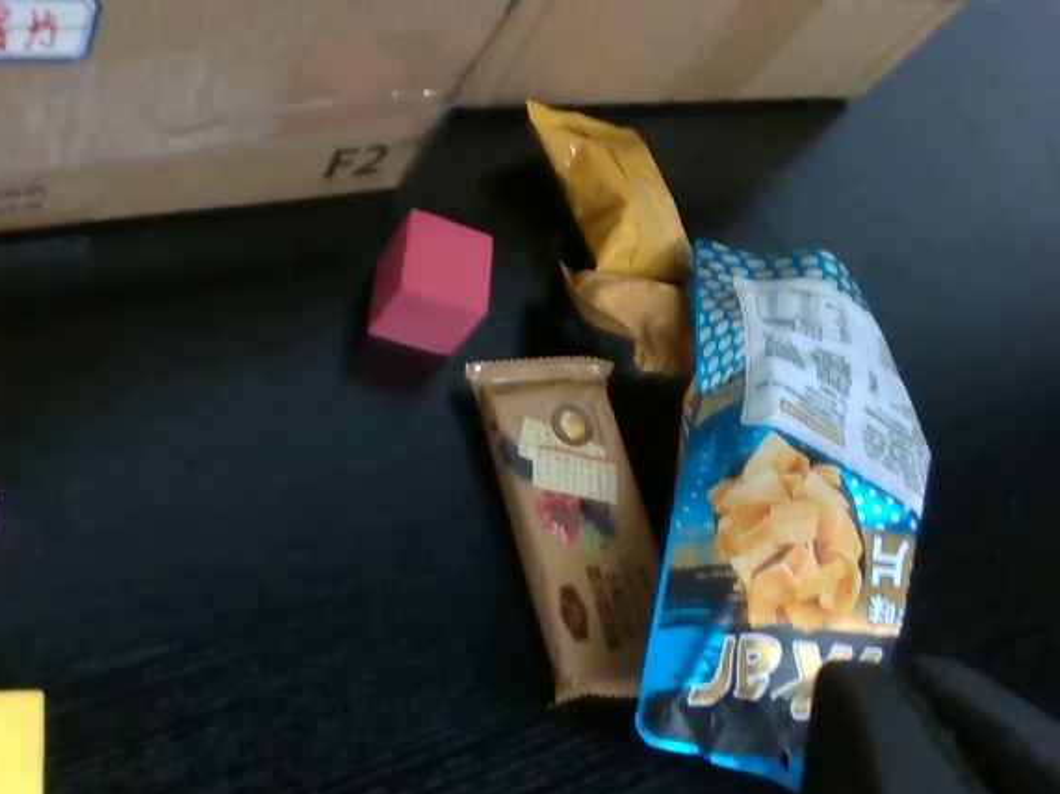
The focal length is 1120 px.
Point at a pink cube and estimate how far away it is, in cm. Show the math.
Position in the image: (431, 297)
Edges: (414, 348), (452, 222)
Size in pixels = √((452 - 414)² + (348 - 222)²) = 132 px
Physical size ≈ 5.2 cm
Distance = focal length × physical size / size in pixels = 1120 × 5.2 / 132 = 44.1 cm
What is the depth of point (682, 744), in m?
0.378
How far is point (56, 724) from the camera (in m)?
0.343
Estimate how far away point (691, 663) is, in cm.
38.1
